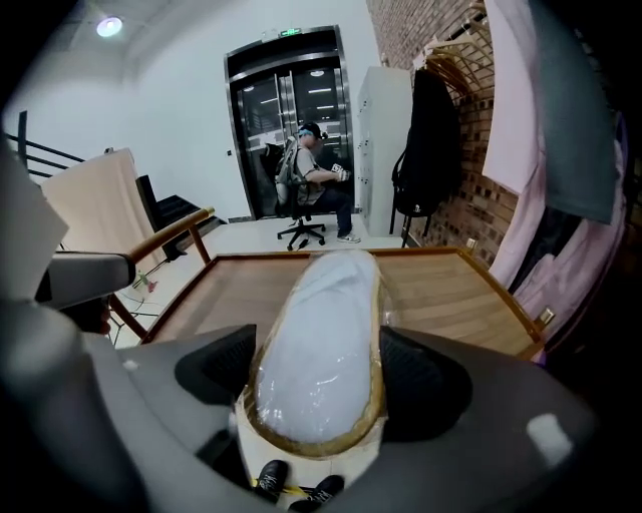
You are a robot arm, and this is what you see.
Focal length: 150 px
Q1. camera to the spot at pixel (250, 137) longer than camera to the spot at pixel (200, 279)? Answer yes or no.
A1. yes

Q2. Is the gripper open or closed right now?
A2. The gripper is open, with its two black fingers apart.

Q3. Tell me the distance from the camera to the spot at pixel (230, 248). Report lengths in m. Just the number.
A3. 2.01

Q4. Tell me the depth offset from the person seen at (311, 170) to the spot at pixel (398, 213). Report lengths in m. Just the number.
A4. 0.28

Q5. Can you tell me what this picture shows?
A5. A gripper's black fingers are on either side of a long, rounded, plastic-wrapped object with a white middle, in a white-walled room with a brick wall and hanging clothes on the right.

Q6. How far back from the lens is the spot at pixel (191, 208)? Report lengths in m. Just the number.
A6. 2.76

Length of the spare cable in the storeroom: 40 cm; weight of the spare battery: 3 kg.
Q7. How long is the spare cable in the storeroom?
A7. The spare cable in the storeroom is 40 cm long.

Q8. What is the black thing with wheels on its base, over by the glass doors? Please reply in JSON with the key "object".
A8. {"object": "office chair"}

